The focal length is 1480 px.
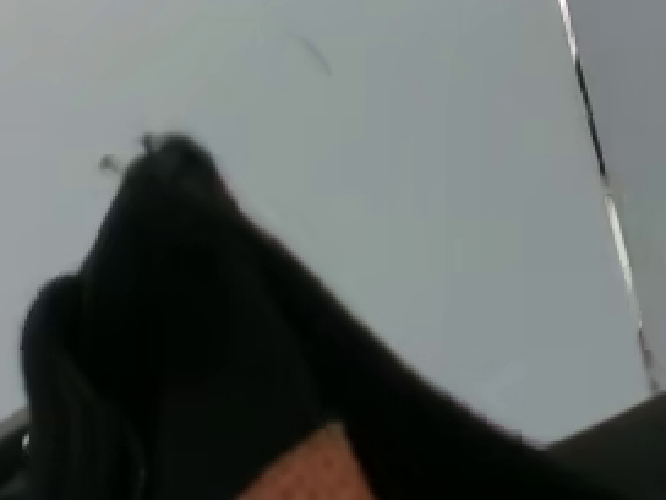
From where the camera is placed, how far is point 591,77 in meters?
0.910

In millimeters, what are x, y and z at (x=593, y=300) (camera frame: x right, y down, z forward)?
(160, 31, 904)

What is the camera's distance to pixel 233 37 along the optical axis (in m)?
0.848

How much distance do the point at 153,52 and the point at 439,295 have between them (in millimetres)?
218

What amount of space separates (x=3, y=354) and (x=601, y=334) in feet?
1.167

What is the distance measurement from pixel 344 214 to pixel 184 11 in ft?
0.482

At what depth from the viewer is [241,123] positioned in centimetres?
84.6

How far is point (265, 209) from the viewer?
846 millimetres

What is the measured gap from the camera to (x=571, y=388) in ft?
2.932

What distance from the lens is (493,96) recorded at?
2.933 feet

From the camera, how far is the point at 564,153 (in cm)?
90.6

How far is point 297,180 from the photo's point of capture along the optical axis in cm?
85.3

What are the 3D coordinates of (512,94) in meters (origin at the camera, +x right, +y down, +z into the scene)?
(0.110, -0.095, 0.898)

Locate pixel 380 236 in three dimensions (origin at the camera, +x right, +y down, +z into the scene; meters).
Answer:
(0.028, -0.008, 0.866)

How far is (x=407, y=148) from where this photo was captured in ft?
2.871

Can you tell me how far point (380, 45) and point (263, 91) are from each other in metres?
0.078
